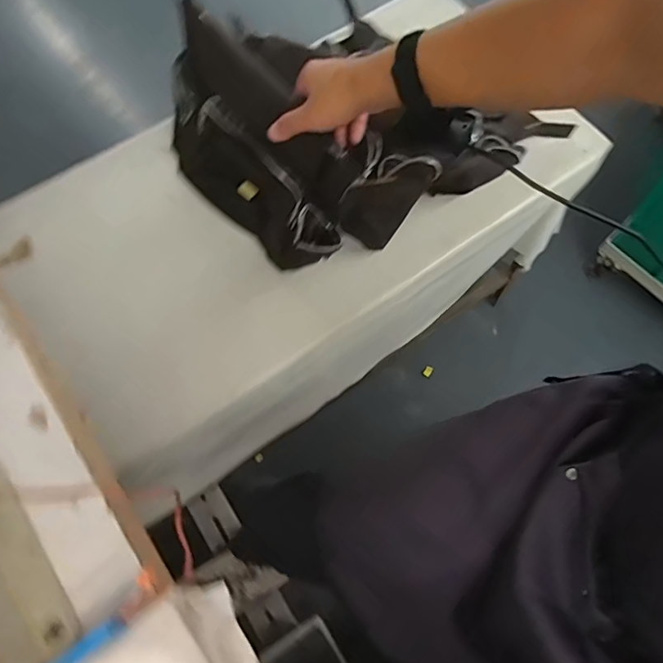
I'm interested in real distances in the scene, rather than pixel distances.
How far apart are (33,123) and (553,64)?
2.142m

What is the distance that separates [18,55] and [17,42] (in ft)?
0.213

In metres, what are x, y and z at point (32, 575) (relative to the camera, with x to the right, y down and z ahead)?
(-0.211, 0.174, 0.349)

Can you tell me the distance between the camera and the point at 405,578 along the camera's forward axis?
1.598 feet

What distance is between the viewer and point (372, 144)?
65.5 cm

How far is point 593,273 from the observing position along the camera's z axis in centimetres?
125.7

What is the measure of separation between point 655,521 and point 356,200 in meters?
0.470

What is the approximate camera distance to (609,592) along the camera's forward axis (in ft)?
1.228

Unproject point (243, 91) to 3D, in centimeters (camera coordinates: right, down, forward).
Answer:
(-10.6, -29.3, 63.0)

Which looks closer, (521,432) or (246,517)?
(521,432)

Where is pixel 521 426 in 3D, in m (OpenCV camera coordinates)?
(0.202, 0.100, 0.492)

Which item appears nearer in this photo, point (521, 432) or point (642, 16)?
point (642, 16)

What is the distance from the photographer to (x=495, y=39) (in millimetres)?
383

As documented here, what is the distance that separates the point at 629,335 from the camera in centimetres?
116.7

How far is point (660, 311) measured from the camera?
3.886 ft

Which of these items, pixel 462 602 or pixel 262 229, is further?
pixel 262 229

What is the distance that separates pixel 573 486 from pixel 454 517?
0.394ft

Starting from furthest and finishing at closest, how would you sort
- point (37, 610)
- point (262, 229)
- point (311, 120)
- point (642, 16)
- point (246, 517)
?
1. point (246, 517)
2. point (262, 229)
3. point (311, 120)
4. point (37, 610)
5. point (642, 16)

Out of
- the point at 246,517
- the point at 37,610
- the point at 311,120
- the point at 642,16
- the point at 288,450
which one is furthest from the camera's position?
the point at 288,450

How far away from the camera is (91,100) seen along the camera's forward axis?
2.247 meters

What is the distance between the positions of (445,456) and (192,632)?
0.286 meters

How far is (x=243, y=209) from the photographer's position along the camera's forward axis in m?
0.702

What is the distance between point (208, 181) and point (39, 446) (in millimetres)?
439
